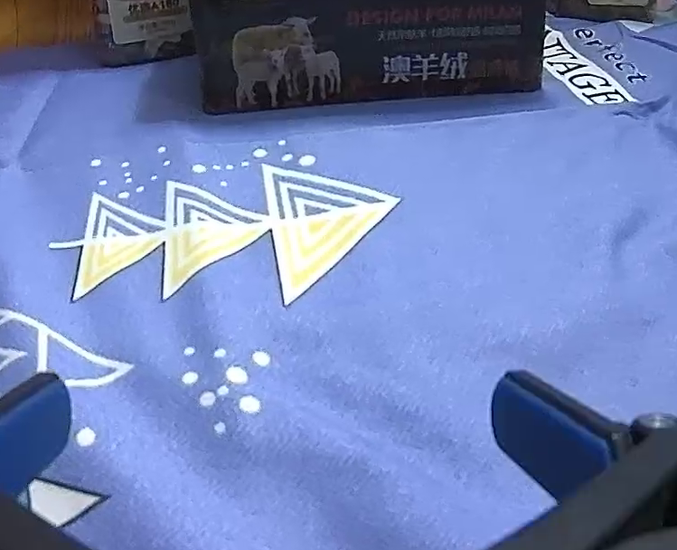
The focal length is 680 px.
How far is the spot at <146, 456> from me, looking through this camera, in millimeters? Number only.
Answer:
182
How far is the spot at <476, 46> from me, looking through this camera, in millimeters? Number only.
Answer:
350
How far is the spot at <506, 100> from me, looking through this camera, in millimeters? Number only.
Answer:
361
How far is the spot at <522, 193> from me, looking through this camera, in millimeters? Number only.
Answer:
283
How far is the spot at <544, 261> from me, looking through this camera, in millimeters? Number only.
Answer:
246
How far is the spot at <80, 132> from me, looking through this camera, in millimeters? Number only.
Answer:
335
